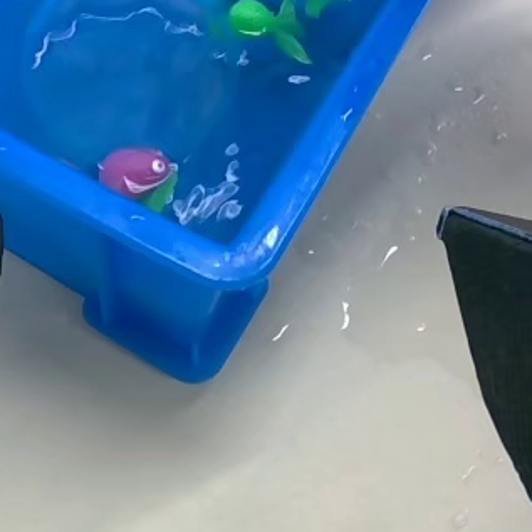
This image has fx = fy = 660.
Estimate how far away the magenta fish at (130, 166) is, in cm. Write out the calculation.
Physical size ≈ 1.8 cm
Edge pixels: (113, 151), (155, 188)
Size in pixels = √((155 - 113)² + (188 - 151)²) = 56 px
Depth = focal length · physical size / size in pixels = 660 · 1.8 / 56 = 21.2 cm
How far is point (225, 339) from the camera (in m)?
0.21
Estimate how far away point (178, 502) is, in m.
0.19
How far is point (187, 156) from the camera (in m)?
0.23
